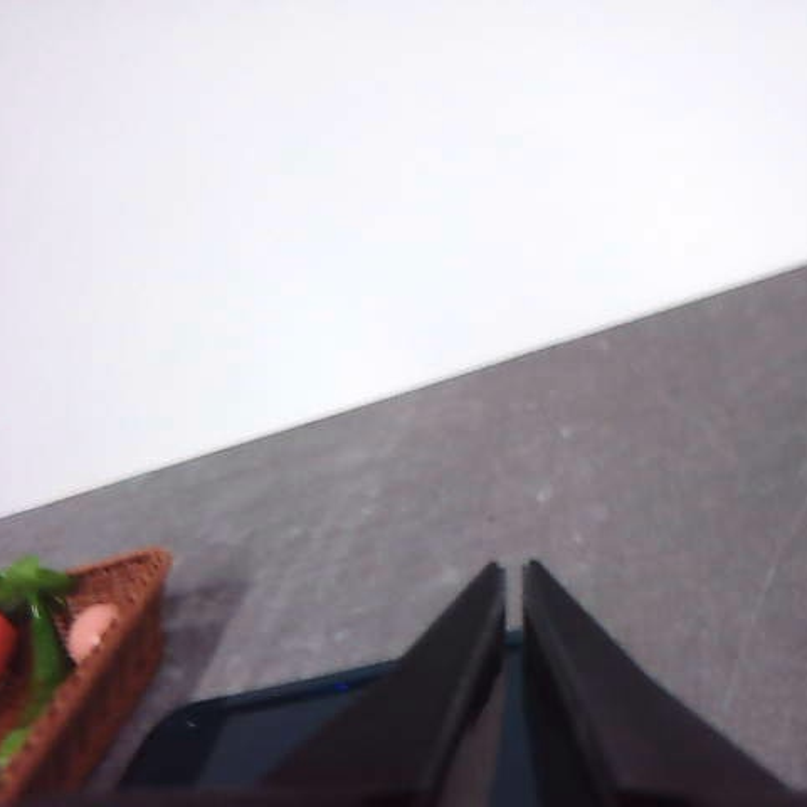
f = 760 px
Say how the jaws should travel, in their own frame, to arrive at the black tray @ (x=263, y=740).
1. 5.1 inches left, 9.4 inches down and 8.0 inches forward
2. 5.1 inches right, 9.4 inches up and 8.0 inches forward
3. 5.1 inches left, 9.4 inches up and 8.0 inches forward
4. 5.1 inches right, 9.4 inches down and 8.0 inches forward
1
